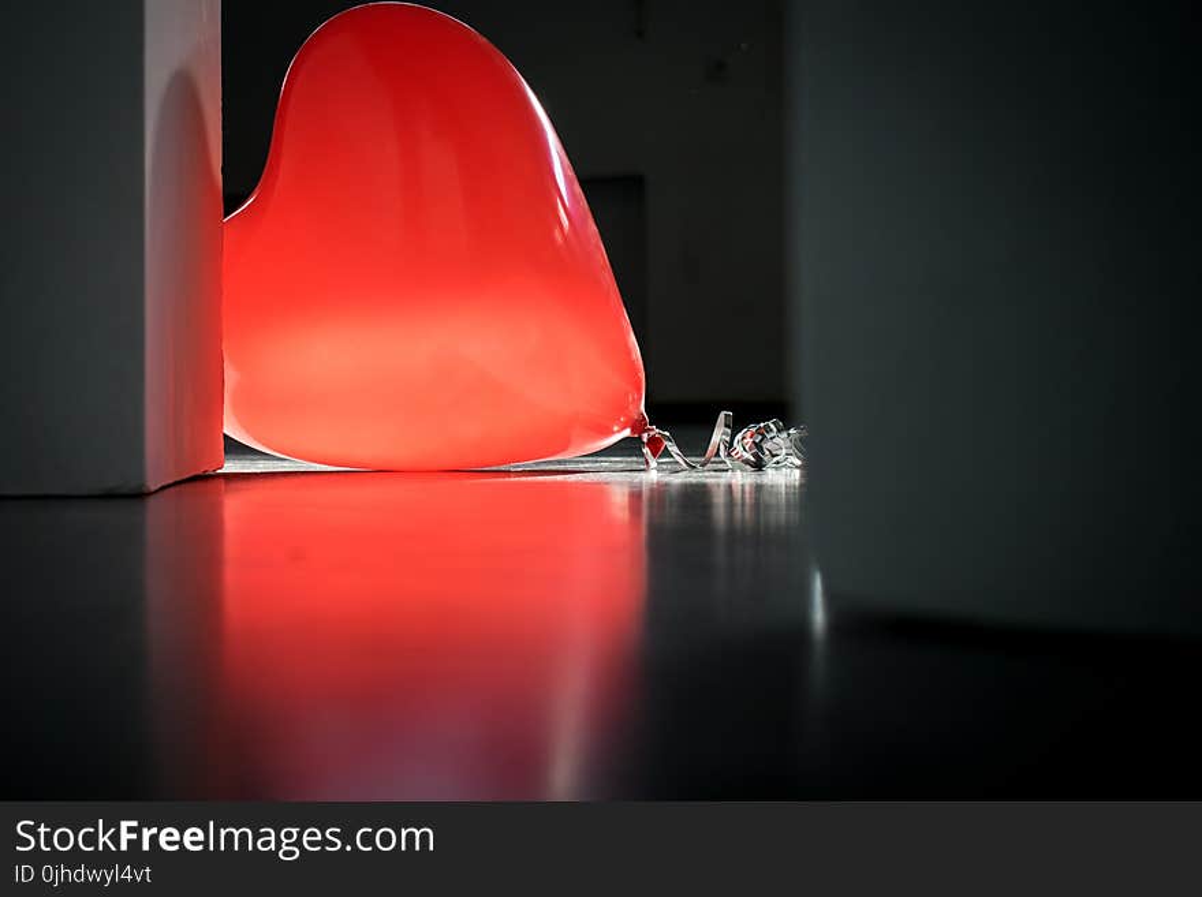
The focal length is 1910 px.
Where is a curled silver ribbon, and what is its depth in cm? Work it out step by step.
Pixel: (734, 448)
Edges: (642, 448), (803, 445)
Apparent span = √((803 - 642)² + (448 - 445)²) = 161 px
Real span ≈ 9.5 cm
Distance from the camera = focal length × real span / apparent span = 1910 × 9.5 / 161 = 112.7 cm
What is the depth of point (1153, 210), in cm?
54.6
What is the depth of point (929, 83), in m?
0.572
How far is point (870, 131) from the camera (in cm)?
58.2
